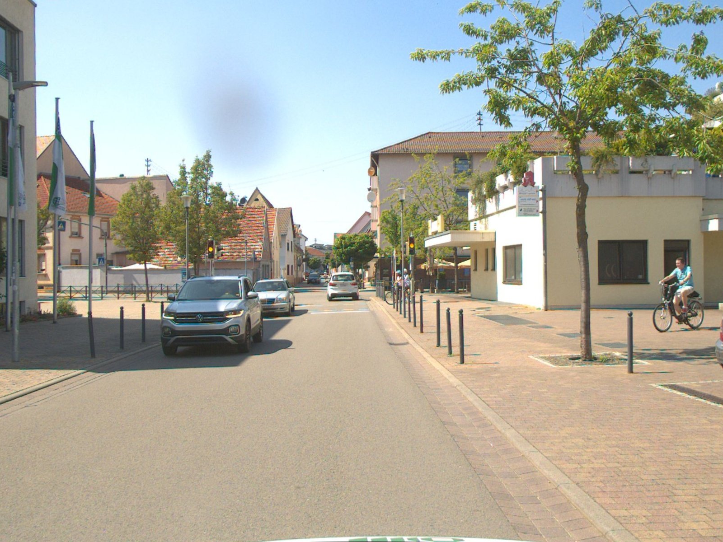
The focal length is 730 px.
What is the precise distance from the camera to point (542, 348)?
15.0 m

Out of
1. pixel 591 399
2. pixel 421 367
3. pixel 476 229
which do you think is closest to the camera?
pixel 591 399

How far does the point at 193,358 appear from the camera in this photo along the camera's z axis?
47.2ft

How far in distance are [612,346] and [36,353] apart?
1207cm

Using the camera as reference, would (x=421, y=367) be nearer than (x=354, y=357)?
Yes

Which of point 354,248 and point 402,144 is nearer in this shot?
point 354,248

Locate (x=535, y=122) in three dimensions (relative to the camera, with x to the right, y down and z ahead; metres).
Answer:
(2.92, -2.39, 12.22)

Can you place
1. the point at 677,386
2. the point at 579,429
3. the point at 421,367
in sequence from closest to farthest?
the point at 579,429, the point at 677,386, the point at 421,367

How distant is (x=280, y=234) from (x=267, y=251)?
880cm

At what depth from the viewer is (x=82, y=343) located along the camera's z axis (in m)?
17.7

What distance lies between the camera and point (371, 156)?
67.4m

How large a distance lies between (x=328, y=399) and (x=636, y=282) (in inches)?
803

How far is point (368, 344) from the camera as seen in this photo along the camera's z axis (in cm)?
1729

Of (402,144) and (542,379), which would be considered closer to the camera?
(542,379)

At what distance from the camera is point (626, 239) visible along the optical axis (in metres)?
26.7

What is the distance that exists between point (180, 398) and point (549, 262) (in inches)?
760

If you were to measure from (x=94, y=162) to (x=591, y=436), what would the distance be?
24.2 m

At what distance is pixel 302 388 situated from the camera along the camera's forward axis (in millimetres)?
10084

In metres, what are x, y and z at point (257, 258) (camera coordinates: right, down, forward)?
(-9.25, -1.10, 65.19)

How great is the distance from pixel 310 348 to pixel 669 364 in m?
7.43

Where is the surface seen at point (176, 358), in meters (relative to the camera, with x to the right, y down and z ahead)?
(-3.67, 1.66, 14.54)

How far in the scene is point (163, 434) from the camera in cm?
722

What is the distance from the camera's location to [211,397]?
9281mm
